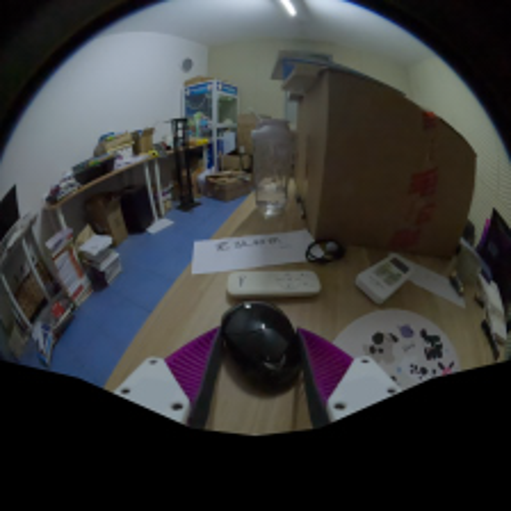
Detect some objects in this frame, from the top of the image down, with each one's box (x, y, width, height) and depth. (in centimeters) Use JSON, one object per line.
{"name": "clear plastic bottle", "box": [251, 119, 41, 100], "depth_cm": 34.7}
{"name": "large cardboard box", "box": [132, 128, 23, 27], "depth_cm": 177.4}
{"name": "large cardboard box", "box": [221, 153, 30, 18], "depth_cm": 282.9}
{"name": "large cardboard box", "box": [205, 171, 48, 30], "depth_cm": 240.5}
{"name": "large cardboard box", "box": [84, 194, 44, 52], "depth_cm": 149.5}
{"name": "white paper sheet", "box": [192, 230, 121, 44], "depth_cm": 32.2}
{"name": "book stack", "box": [80, 235, 41, 55], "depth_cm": 115.6}
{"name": "white remote control", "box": [356, 253, 57, 50], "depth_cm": 25.4}
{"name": "white remote control", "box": [228, 271, 94, 28], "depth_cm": 25.1}

